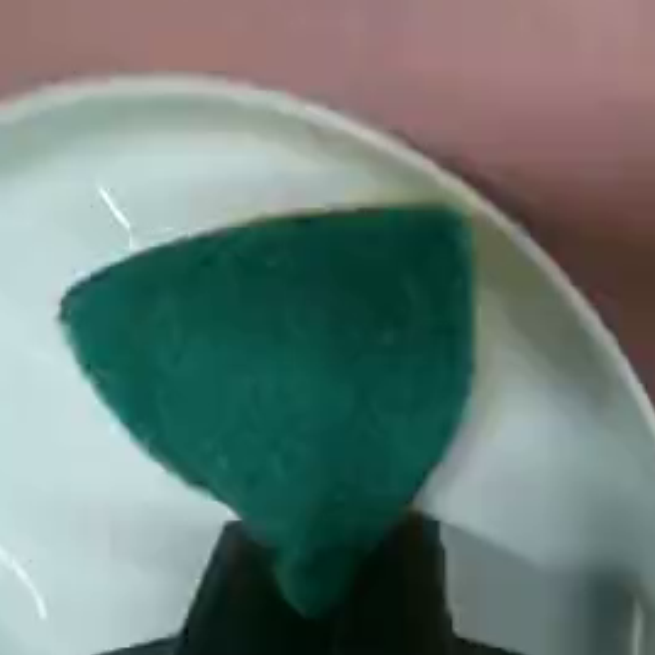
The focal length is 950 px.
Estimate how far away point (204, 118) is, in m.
0.161
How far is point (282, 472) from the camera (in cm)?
13.0
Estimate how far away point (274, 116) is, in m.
0.155
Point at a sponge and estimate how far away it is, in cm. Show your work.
Pixel: (282, 358)
Edge pixels: (175, 473), (451, 210)
Size in pixels = sqrt((451 - 175)^2 + (473 - 210)^2) = 381 px
Physical size ≈ 5.6 cm
Depth = focal length * physical size / size in pixels = 950 * 5.6 / 381 = 14.0 cm
